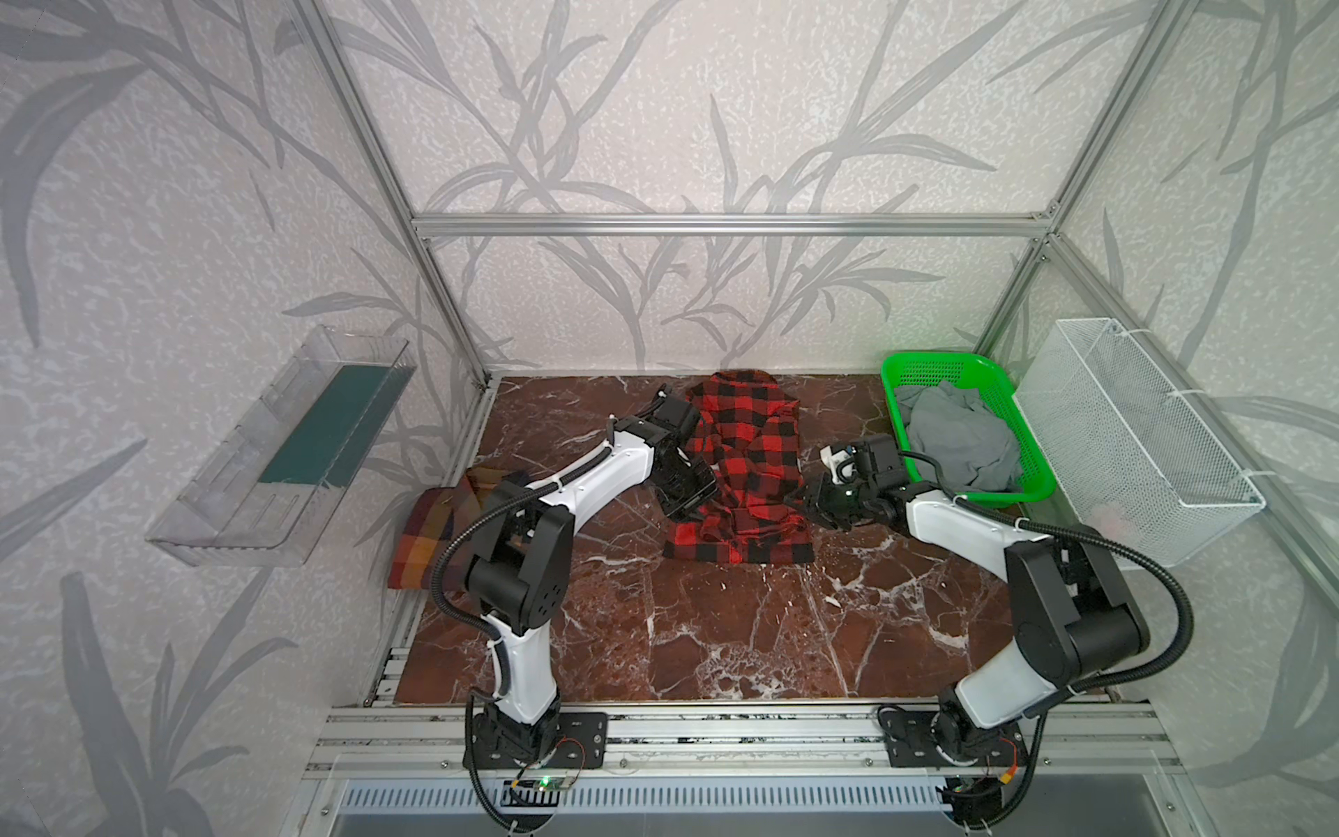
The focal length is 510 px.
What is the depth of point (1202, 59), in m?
0.705
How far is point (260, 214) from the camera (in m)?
0.666
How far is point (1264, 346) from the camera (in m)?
0.631
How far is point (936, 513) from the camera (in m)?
0.631
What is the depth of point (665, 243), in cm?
103.0
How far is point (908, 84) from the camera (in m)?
0.816
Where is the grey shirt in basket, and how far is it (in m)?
(957, 436), 1.064 m
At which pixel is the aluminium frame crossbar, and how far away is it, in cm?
(428, 228), 96.0 cm
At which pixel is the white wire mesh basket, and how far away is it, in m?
(1162, 492), 0.623 m
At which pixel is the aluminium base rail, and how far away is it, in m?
(621, 742), 0.771 m
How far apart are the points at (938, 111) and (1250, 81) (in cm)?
37.1
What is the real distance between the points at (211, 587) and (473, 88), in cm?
78.2
